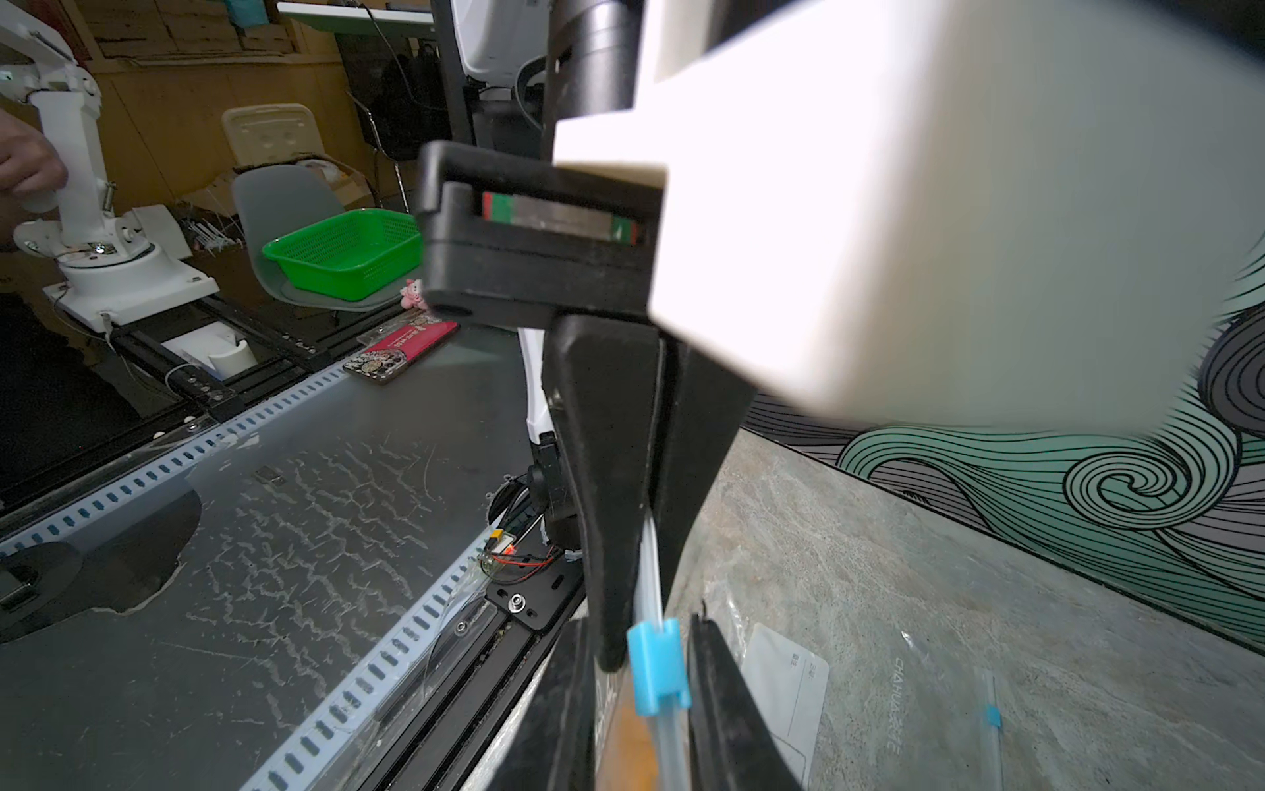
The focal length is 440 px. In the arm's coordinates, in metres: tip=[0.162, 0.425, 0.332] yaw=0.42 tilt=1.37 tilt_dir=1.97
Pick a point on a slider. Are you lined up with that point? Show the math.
Slider: pixel (658, 667)
Where the gripper would land, going straight down: (647, 645)
Gap right in the image: about 0.002 m
Gap up in the image: about -0.005 m
Image right, in the arm's axes = (cos(yaw), sin(yaw)) = (cos(0.42), sin(0.42)) = (0.913, 0.408)
Image up, in the arm's axes = (-sin(yaw), cos(yaw)) = (-0.408, 0.913)
Move = gap right * image right + gap up * image up = 0.002 * (0.913, 0.408) + (-0.005) * (-0.408, 0.913) = (0.004, -0.004) m
Goal = tip + move = (0.162, 0.425) + (0.004, -0.004) = (0.166, 0.421) m
Distance to move = sqrt(0.004^2 + (-0.004)^2) = 0.006 m
Lined up (within 0.02 m)? 0.006 < 0.02, so yes
